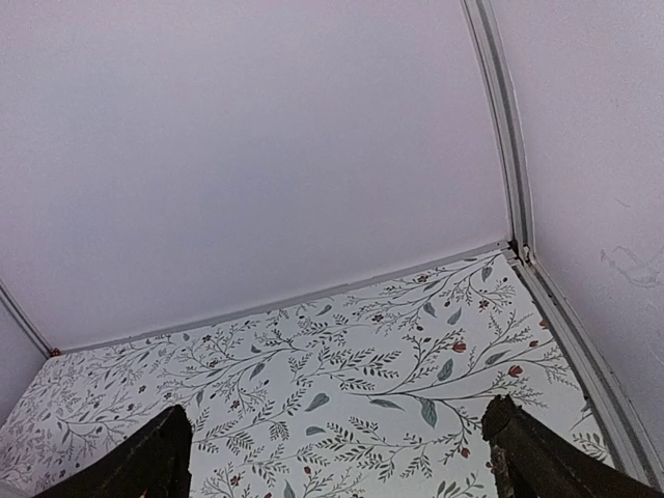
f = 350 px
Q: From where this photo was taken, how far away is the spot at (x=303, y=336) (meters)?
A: 0.491 m
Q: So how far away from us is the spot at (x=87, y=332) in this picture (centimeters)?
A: 70.7 cm
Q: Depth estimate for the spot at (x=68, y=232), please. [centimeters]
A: 57.0 cm
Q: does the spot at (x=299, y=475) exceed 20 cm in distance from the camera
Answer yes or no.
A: Yes
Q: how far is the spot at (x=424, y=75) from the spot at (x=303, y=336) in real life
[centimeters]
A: 39.6 cm
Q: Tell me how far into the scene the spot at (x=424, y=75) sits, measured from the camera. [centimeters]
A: 42.0 cm
